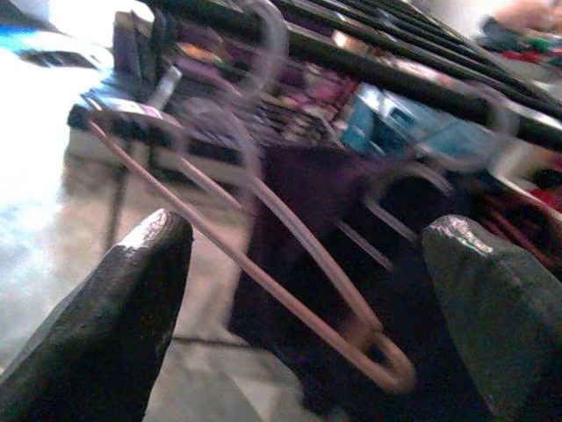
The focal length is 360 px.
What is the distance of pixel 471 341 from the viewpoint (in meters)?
0.081

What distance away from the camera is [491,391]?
75 mm

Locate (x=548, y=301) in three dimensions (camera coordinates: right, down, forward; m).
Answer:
(0.048, 0.017, 0.063)

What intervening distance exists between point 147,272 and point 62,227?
1.129 metres

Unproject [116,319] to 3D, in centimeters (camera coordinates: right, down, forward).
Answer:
(-2.8, 1.9, 6.1)

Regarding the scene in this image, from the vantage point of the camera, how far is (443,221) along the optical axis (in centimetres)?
9.6

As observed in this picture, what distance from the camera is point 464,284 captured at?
0.083 metres

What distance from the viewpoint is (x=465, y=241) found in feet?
0.275

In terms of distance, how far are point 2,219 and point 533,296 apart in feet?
4.013

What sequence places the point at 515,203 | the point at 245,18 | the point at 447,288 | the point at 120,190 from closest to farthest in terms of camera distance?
the point at 447,288
the point at 245,18
the point at 515,203
the point at 120,190

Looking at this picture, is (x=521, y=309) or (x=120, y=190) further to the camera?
(x=120, y=190)

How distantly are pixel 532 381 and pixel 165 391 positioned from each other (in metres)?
0.862

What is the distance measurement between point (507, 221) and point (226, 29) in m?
0.320

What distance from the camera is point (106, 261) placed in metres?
0.071

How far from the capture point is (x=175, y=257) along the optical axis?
0.086m

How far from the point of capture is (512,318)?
68 millimetres
